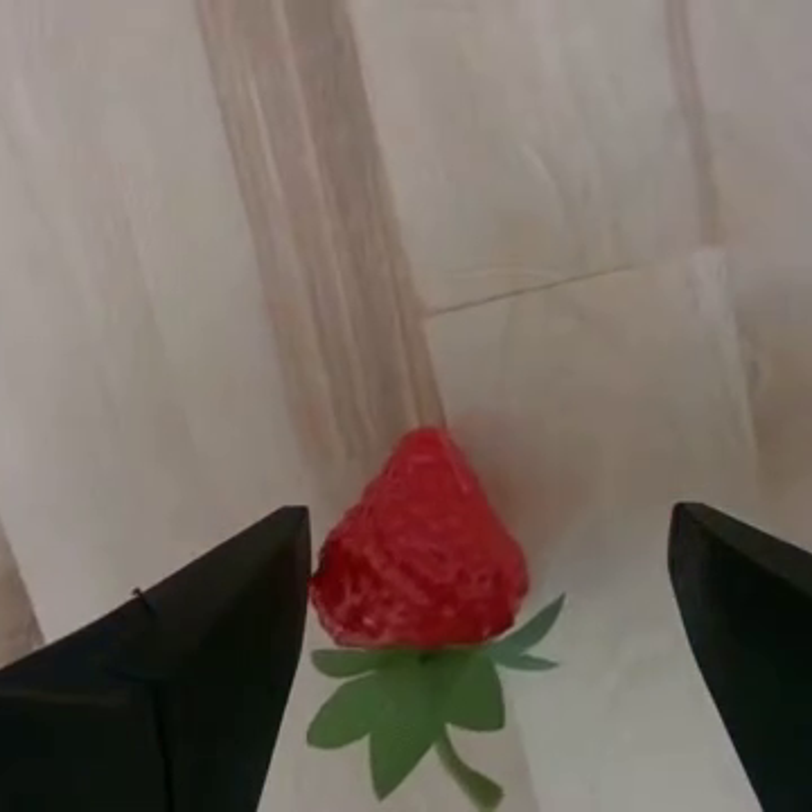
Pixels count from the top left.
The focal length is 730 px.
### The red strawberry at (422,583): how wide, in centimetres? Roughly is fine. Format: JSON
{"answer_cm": 3}

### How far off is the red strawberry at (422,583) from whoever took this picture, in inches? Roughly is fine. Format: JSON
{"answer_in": 4}

